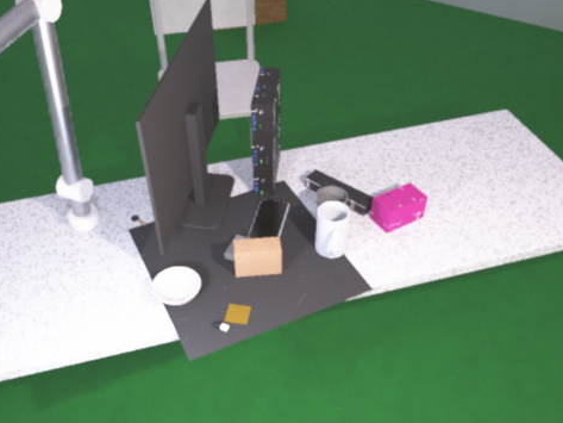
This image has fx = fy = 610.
| estimated depth of the monitor at (183, 137) | 1.4 m. |
| the box at (354, 194) distance from the phone at (269, 219) | 0.2 m. |
| real distance point (68, 216) to point (58, 201) | 0.1 m. |
